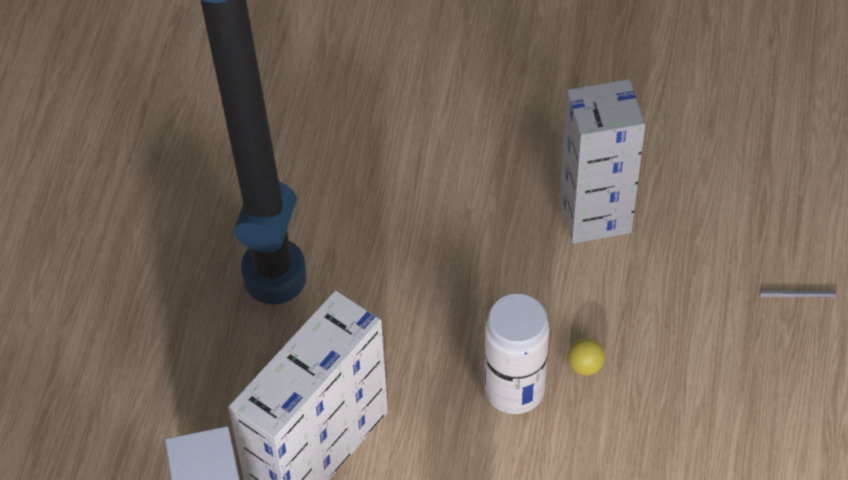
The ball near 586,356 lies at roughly 2.1 meters from the camera.
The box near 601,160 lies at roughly 2.1 meters from the camera.
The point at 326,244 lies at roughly 2.2 meters from the camera.
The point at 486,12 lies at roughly 2.4 meters from the camera.
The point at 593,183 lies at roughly 2.1 meters from the camera.
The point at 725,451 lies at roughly 2.1 meters from the camera.
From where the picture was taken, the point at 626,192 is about 2.2 meters away.
